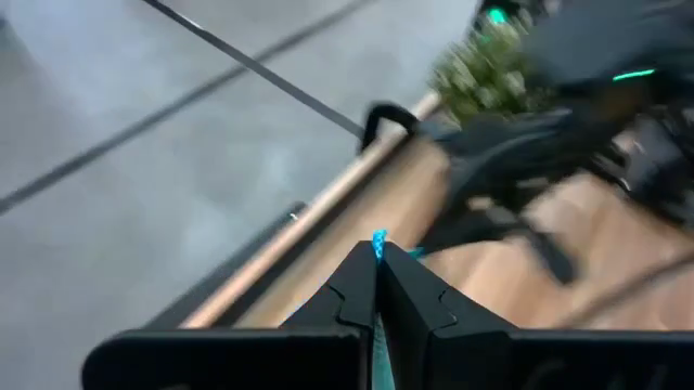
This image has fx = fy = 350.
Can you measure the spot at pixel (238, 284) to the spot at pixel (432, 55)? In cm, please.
It's about 218.8 centimeters.
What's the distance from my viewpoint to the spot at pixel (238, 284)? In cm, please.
Around 42.0 centimeters.
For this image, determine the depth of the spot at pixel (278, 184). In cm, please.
Somewhere near 156.5 centimeters.
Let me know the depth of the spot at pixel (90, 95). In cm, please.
I'd estimate 178.7 centimeters.
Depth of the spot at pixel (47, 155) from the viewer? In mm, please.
It's roughly 1553 millimeters from the lens.
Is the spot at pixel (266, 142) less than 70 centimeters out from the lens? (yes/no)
No.
